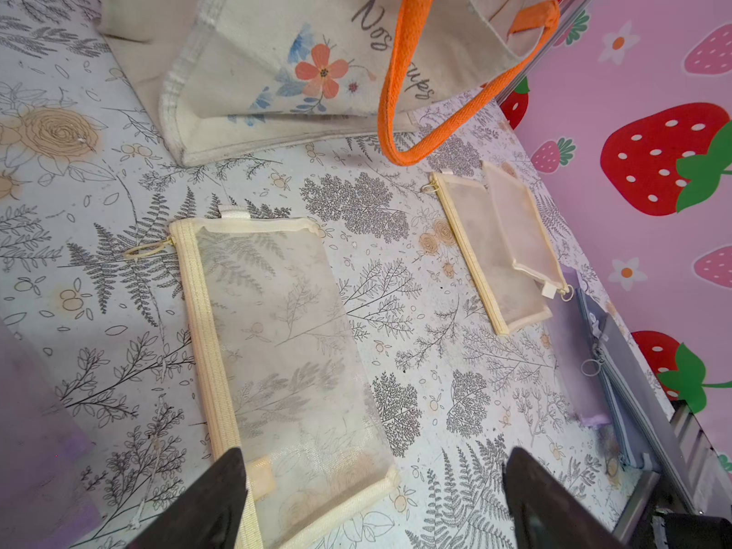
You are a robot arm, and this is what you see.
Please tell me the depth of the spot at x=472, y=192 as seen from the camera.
17.8 inches.

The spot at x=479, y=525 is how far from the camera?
9.8 inches.

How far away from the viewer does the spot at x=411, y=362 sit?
11.4 inches.

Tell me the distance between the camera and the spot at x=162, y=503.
6.8 inches.

